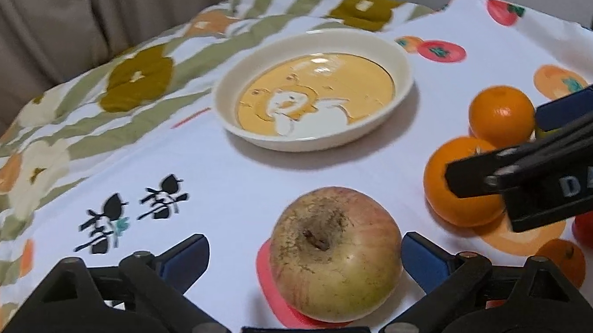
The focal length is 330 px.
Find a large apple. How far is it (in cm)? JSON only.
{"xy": [335, 241], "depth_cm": 14.9}
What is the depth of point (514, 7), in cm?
35.4
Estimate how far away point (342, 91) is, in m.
0.321
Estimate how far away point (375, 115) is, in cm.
24.3
